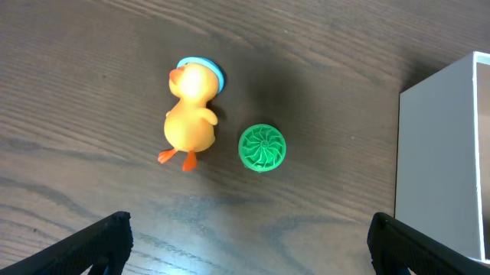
Are both of these false from the camera's view: 'the duck is right of the gripper' and 'the gripper is left of the duck'?
yes
Picture a shutter sliding down over the image from the top. Which gets covered first: the duck or the green toy?
the duck
In the camera's view, would moving the gripper a little to the left bring it sideways nearer to the duck?
yes
